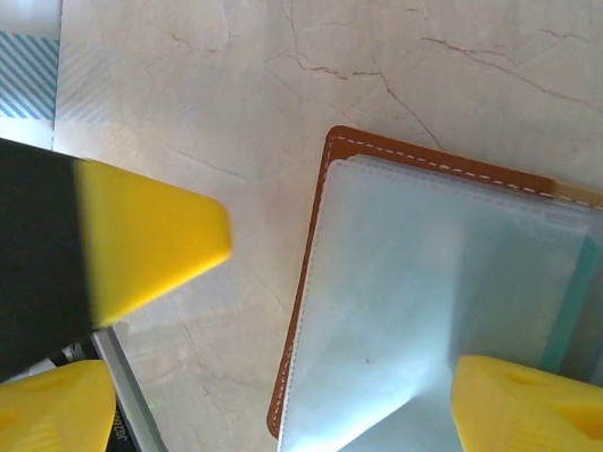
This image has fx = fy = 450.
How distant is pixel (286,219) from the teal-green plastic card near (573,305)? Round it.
I'd say 9 centimeters.

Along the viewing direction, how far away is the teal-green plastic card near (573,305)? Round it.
9 centimeters, roughly.

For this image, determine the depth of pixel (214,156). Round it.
Pixel (214,156) sits about 19 centimeters away.

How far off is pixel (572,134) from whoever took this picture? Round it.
Depth: 9 centimeters.

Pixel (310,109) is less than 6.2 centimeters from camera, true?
no

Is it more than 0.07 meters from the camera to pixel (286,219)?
yes

